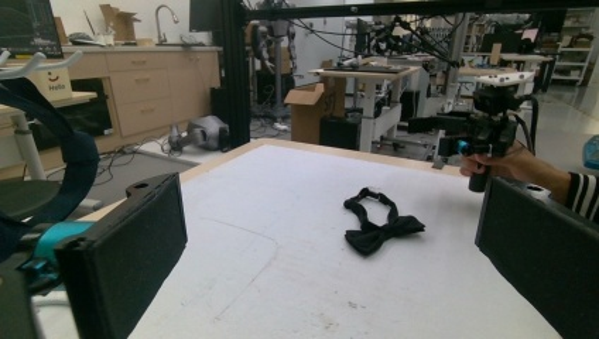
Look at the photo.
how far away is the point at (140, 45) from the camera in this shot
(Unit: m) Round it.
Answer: 2.8 m.
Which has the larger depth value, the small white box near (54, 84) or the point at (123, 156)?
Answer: The point at (123, 156).
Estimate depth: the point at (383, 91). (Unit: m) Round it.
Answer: 3.2 m.
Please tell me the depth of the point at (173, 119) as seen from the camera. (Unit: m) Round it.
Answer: 3.1 m.
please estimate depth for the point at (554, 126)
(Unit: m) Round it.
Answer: 3.7 m.
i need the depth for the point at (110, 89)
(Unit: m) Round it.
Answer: 2.6 m.
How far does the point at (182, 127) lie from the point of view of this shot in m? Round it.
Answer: 3.3 m.
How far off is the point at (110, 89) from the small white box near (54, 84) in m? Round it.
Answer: 1.4 m.
